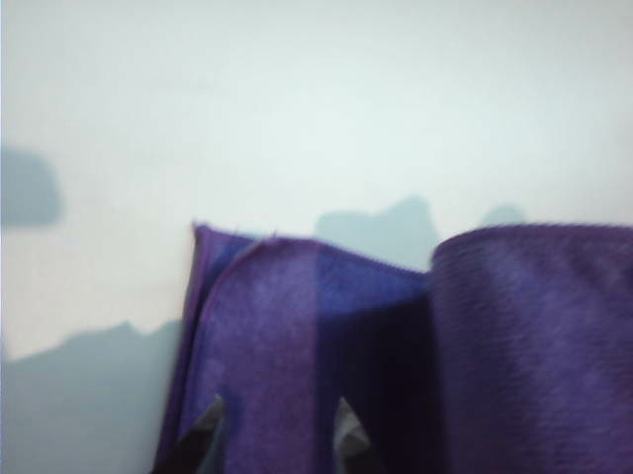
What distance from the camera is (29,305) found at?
6.03 inches

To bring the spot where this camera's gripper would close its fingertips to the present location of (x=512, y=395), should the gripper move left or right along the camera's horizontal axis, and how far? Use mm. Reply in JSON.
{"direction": "right", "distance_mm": 64}

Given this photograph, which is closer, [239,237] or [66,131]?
[66,131]

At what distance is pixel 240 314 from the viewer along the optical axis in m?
0.186

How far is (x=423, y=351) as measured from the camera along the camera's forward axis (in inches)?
9.30

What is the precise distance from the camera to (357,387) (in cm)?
21.1

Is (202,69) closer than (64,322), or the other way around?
(64,322)

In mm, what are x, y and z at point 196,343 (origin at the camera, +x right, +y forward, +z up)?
(-50, 175, -41)

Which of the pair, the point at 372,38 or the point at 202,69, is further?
the point at 372,38

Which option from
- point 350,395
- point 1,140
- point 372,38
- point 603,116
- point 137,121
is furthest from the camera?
point 603,116

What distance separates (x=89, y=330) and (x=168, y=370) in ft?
0.109

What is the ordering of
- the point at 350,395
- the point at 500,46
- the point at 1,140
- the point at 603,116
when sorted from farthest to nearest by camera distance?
the point at 603,116 → the point at 500,46 → the point at 350,395 → the point at 1,140

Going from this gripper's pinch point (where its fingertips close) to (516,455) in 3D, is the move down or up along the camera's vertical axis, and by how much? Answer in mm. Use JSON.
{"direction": "down", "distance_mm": 23}

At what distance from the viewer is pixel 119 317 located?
168 millimetres

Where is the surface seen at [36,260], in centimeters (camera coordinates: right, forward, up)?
(-9.9, 15.5, -0.8)

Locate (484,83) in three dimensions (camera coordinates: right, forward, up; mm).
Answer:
(108, 306, 105)

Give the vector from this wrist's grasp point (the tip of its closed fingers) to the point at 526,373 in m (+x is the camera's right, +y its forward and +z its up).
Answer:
(0.068, 0.037, -0.002)

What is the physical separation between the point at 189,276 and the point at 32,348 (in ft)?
0.190

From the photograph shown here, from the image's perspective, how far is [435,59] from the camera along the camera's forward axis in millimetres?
279

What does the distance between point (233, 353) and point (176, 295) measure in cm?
3.3

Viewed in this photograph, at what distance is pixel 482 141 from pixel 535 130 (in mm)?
67

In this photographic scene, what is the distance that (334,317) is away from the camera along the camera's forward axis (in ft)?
0.684

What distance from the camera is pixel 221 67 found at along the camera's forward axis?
0.649ft

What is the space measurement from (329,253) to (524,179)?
18.9cm

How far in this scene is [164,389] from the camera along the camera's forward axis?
0.175 metres

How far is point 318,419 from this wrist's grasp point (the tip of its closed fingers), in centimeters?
11.1

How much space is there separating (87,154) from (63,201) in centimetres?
1.9
